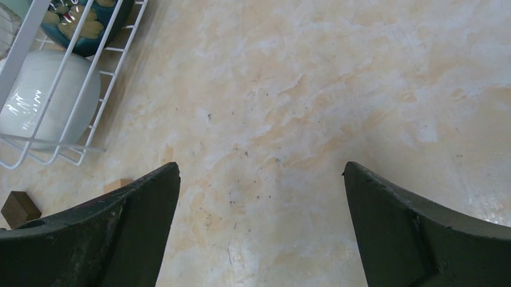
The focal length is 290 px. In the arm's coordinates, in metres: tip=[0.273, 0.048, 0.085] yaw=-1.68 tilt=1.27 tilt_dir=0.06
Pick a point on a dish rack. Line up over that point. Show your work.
Dish rack: at (22, 43)
Going straight down, the gripper lands at: (310, 187)
Gap right in the image ≈ -0.191 m
Gap up in the image ≈ 0.109 m
Image right, in the arm's axes = (cos(yaw), sin(yaw)) = (cos(-1.68), sin(-1.68)) = (-0.109, -0.994)
Image up, in the arm's axes = (-sin(yaw), cos(yaw)) = (0.994, -0.109)
Move = gap right × image right + gap up × image up = -0.191 × (-0.109, -0.994) + 0.109 × (0.994, -0.109) = (0.129, 0.178) m
Goal = tip + move = (0.273, 0.048) + (0.129, 0.178) = (0.402, 0.226) m
Distance to move = √(0.129² + 0.178²) = 0.220 m
Lined up before moving (within 0.02 m)? 0.220 ≥ 0.02, so no
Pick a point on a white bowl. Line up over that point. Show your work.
White bowl: at (18, 119)
Going straight down, the gripper lands at: (310, 187)
Gap right in the image ≈ -0.254 m
Gap up in the image ≈ 0.068 m
Image right, in the arm's axes = (cos(yaw), sin(yaw)) = (cos(-1.68), sin(-1.68)) = (-0.109, -0.994)
Image up, in the arm's axes = (-sin(yaw), cos(yaw)) = (0.994, -0.109)
Move = gap right × image right + gap up × image up = -0.254 × (-0.109, -0.994) + 0.068 × (0.994, -0.109) = (0.095, 0.245) m
Goal = tip + move = (0.273, 0.048) + (0.095, 0.245) = (0.368, 0.293) m
Distance to move = √(0.095² + 0.245²) = 0.263 m
Lined up before moving (within 0.02 m)? 0.263 ≥ 0.02, so no
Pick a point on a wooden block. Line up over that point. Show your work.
Wooden block: at (20, 211)
Going straight down, the gripper lands at: (310, 187)
Gap right in the image ≈ -0.357 m
Gap up in the image ≈ -0.007 m
Image right, in the arm's axes = (cos(yaw), sin(yaw)) = (cos(-1.68), sin(-1.68)) = (-0.109, -0.994)
Image up, in the arm's axes = (-sin(yaw), cos(yaw)) = (0.994, -0.109)
Move = gap right × image right + gap up × image up = -0.357 × (-0.109, -0.994) + (-0.007) × (0.994, -0.109) = (0.032, 0.356) m
Goal = tip + move = (0.273, 0.048) + (0.032, 0.356) = (0.305, 0.404) m
Distance to move = √(0.032² + 0.356²) = 0.357 m
Lined up before moving (within 0.02 m)? 0.357 ≥ 0.02, so no
